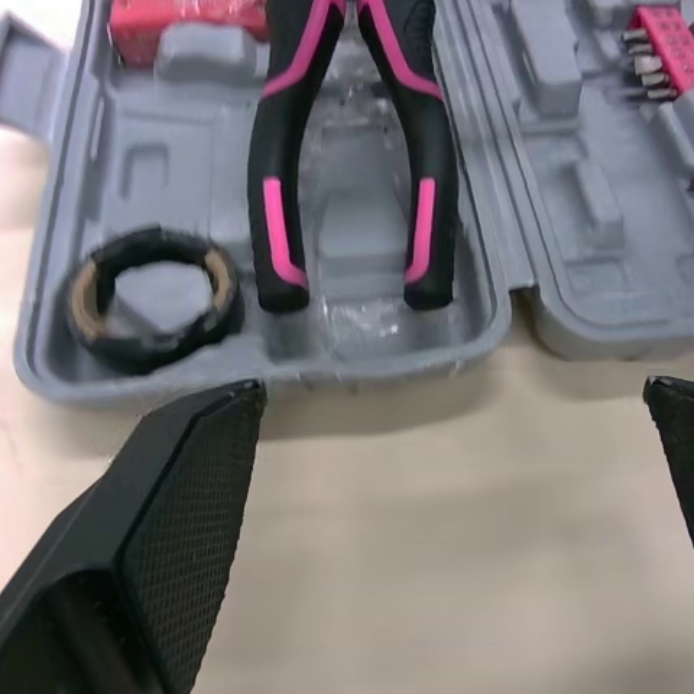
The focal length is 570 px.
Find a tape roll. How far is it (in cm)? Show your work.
Position in the image: (149, 294)
Edges: (74, 334), (230, 259)
Size in pixels = sqrt((230 - 74)**2 + (334 - 259)**2) = 173 px
True size ~ 4.2 cm
Depth = focal length * true size / size in pixels = 570 * 4.2 / 173 = 13.8 cm
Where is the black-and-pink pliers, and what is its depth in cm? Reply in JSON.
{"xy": [284, 156], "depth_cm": 13.8}
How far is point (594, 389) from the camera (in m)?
0.153
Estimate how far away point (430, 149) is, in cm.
13.9
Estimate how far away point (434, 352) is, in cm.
13.8
